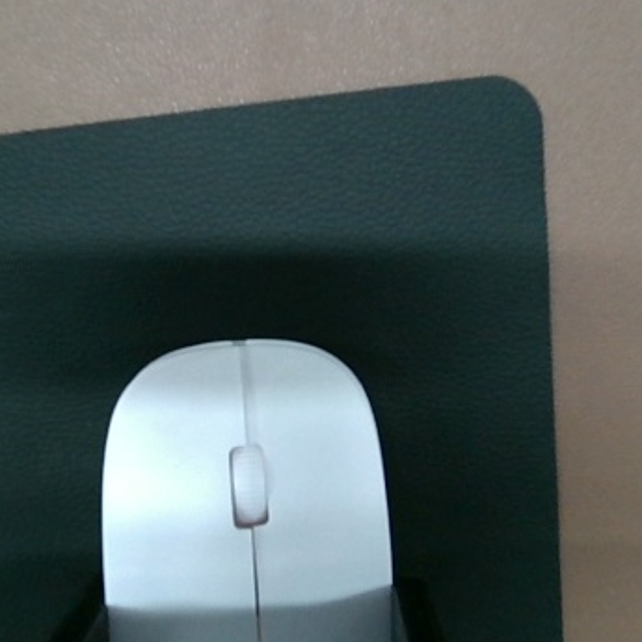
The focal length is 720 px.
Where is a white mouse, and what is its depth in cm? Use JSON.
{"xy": [244, 490], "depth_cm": 14.2}
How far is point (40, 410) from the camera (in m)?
0.161
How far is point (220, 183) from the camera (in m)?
0.152
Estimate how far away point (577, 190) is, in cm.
15.7
